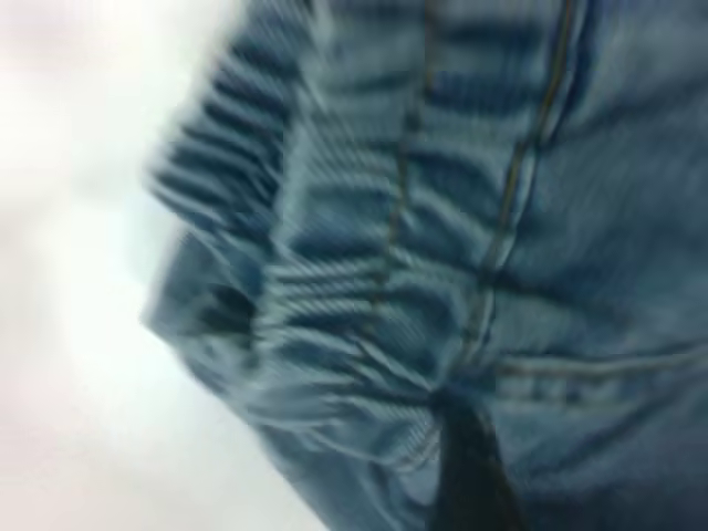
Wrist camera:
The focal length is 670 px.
[INFO] the surface at column 181, row 18 / the surface at column 483, row 464 distance (millimetres): 124
[INFO] depth of the surface at column 50, row 491 (millimetres): 224
[INFO] the surface at column 50, row 491 to the surface at column 152, row 105 dist (millimetres): 135
[INFO] depth at the surface at column 152, row 105 (millimetres): 171
